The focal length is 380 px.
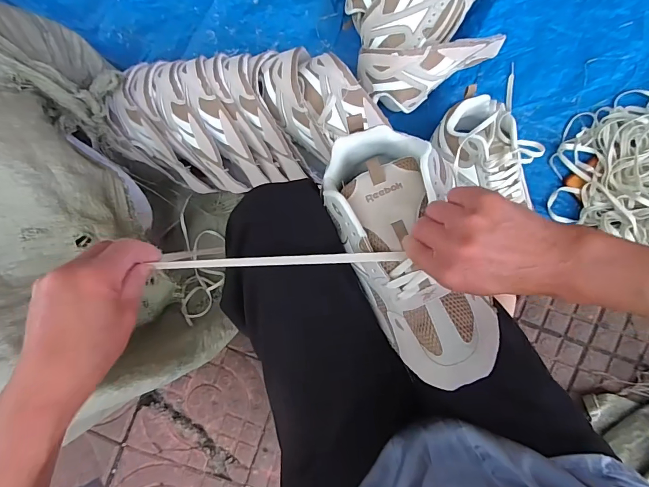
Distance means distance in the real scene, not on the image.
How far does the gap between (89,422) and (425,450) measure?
19.65 inches

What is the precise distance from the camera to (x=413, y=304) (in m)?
0.33

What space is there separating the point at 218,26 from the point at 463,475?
825 millimetres

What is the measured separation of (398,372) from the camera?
0.38 meters

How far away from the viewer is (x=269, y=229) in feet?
1.13

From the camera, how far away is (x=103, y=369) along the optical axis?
0.24 meters

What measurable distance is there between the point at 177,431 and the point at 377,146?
0.71m

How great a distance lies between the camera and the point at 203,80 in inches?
23.61

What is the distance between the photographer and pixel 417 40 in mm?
567

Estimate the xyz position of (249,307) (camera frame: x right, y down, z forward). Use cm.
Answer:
(-7.0, 6.0, 35.6)

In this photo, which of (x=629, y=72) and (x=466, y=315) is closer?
(x=466, y=315)

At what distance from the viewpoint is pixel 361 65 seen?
61.1cm

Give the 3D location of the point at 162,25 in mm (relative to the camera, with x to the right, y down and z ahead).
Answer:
(-322, -435, 764)

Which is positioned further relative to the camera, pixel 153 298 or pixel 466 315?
pixel 153 298

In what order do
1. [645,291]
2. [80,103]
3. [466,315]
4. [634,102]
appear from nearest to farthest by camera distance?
1. [645,291]
2. [466,315]
3. [80,103]
4. [634,102]

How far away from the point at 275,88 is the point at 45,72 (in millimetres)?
322

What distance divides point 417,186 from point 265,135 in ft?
1.17

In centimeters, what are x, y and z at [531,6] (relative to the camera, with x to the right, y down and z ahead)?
(36.1, -41.2, 65.2)

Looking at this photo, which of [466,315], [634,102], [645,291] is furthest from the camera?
[634,102]

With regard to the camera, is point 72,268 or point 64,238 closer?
point 72,268

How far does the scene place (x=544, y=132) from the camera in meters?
0.66

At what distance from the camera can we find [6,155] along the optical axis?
0.47 m

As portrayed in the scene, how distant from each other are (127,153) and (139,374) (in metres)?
0.38
